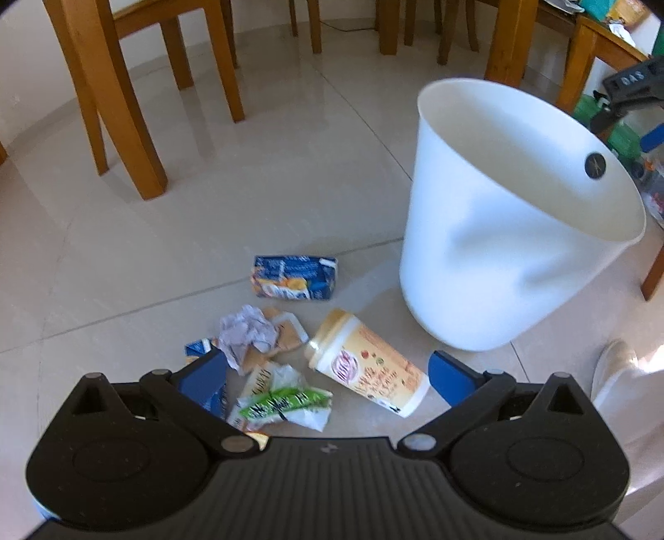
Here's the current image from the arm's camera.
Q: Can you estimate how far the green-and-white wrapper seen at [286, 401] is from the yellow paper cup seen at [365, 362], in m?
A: approximately 0.10 m
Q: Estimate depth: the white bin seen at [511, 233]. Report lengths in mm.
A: approximately 171 mm
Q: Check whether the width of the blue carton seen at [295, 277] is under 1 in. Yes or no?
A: no
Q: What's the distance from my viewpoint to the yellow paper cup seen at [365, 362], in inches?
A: approximately 11 in
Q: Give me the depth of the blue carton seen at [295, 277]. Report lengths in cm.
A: approximately 37 cm
